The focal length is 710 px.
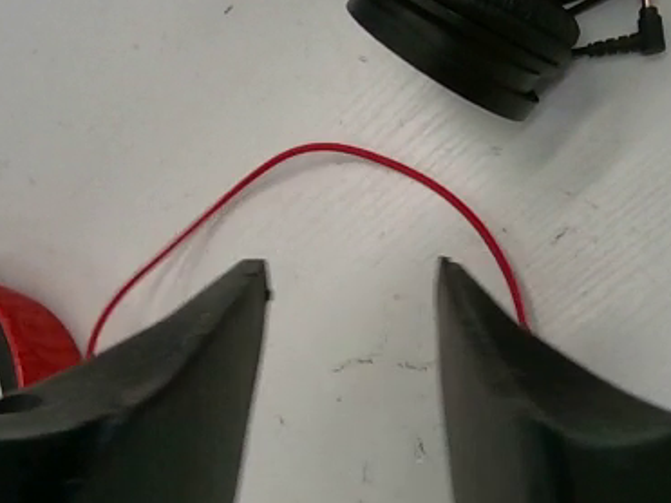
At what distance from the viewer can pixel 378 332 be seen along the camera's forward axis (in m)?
0.249

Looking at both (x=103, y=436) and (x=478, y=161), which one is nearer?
(x=103, y=436)

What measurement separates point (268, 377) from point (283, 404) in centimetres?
1.2

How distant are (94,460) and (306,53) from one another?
23.7cm

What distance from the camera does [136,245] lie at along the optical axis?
0.307 m

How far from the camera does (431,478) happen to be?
23.2 cm

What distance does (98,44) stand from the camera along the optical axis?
1.114 feet

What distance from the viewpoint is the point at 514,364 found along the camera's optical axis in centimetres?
9.1

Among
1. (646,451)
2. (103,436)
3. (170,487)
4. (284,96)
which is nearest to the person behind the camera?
(646,451)

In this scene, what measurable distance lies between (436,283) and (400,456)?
59mm

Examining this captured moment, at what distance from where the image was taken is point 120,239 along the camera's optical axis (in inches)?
12.30

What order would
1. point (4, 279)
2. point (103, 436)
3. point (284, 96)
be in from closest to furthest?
point (103, 436) < point (284, 96) < point (4, 279)

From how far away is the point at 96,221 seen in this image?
1.053ft

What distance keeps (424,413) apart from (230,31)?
178 mm

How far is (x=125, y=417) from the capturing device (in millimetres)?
75

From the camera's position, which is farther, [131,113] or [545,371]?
[131,113]

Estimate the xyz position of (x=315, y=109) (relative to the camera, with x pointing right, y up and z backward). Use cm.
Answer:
(-0.8, 5.6, -27.5)

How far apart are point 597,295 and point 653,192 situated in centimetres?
3.6

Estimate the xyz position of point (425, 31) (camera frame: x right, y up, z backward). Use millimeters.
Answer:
(25, 61, -191)

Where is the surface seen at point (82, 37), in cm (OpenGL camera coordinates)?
(-12.3, 10.5, -34.6)

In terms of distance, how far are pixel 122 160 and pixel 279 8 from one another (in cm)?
9.8

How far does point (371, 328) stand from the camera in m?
0.250
